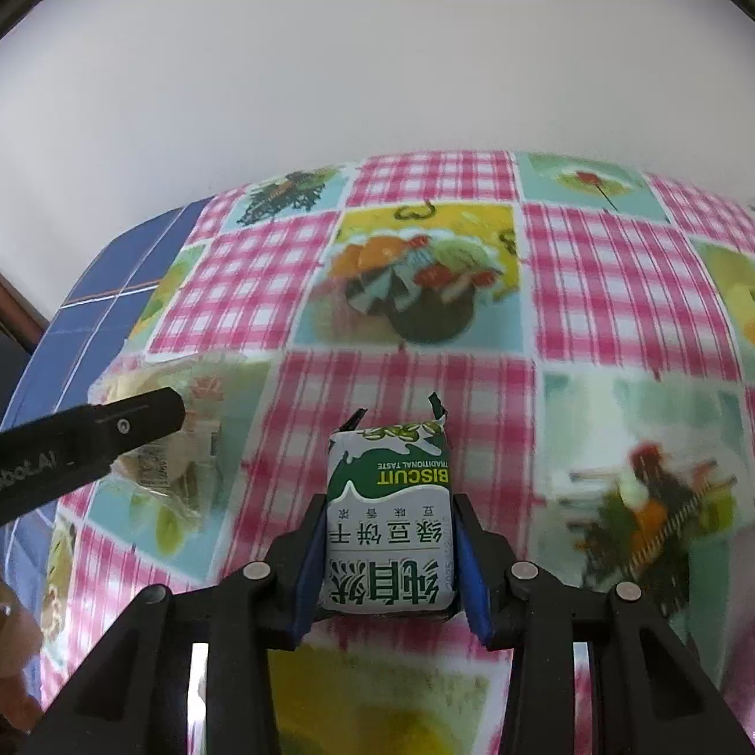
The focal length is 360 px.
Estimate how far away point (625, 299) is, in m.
0.148
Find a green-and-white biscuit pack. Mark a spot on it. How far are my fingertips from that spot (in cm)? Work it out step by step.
Where the fingertips would meet: pixel (388, 507), depth ≈ 12.9 cm
Green-and-white biscuit pack: pixel (387, 523), depth ≈ 9.9 cm
Ahead = object depth - fingertip depth = 9.9 - 12.9 = -3.0 cm
Right of the fingertips ≈ 0.0 cm
Down from the fingertips ≈ -0.4 cm
Total distance = √(ahead² + right² + down²) = √((-3.0)² + 0.0² + (-0.4)²) = 3.0 cm
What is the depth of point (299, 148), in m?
0.266
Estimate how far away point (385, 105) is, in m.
0.219
